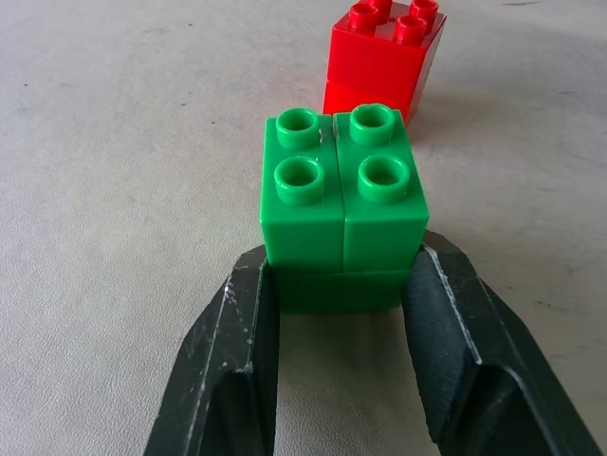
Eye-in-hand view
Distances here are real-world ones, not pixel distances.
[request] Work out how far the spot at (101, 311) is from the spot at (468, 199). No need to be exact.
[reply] about 11 centimetres
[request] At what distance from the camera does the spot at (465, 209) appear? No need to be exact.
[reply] about 12 centimetres
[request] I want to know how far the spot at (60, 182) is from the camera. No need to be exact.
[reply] about 12 centimetres
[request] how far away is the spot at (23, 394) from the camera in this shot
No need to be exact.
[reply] about 8 centimetres
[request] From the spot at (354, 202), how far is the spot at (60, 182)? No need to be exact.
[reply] about 10 centimetres
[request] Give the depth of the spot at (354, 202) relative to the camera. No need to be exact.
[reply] about 8 centimetres
